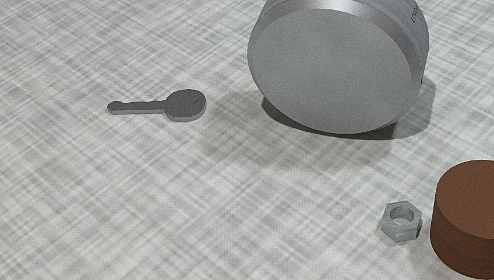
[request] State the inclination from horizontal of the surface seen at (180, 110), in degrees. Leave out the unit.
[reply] 0
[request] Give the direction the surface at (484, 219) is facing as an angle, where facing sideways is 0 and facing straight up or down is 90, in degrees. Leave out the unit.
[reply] 90
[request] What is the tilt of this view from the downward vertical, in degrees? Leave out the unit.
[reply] 45
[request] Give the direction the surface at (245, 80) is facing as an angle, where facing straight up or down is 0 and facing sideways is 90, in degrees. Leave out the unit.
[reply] 0
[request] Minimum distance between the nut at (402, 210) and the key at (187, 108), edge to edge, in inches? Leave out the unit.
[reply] 5
